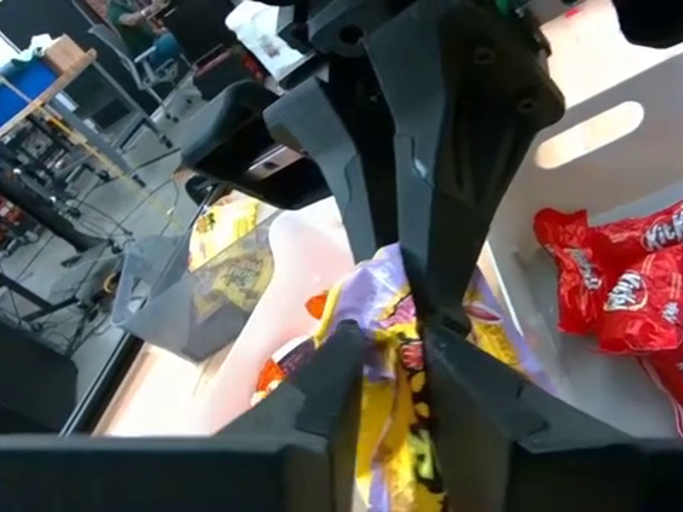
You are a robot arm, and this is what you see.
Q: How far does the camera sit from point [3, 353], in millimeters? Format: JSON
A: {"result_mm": 2199}
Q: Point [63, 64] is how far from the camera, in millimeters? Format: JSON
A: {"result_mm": 3685}
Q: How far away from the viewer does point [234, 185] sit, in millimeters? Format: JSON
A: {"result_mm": 194}
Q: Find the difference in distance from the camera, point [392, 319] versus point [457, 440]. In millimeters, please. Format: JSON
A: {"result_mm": 29}
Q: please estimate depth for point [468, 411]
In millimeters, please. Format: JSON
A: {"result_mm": 69}
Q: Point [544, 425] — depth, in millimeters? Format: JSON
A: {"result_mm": 60}
